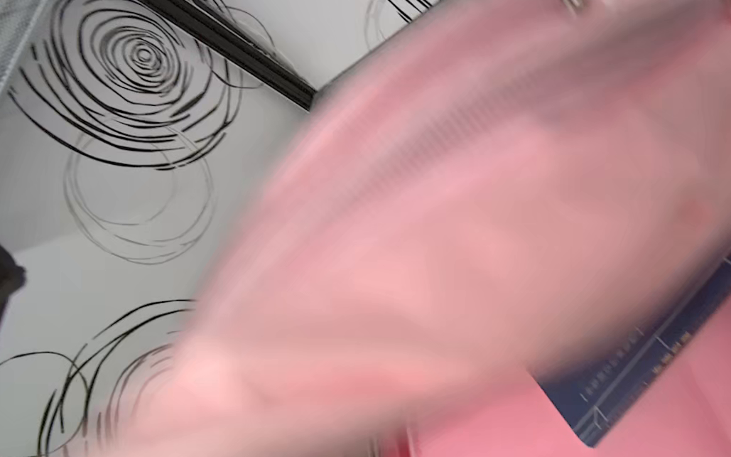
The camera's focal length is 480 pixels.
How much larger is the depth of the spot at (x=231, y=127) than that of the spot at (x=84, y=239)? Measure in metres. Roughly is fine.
0.14 m
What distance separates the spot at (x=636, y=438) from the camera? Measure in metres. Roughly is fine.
0.20 m
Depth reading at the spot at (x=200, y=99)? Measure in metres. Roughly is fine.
0.86 m
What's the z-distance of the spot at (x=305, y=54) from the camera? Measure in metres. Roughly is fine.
0.90 m
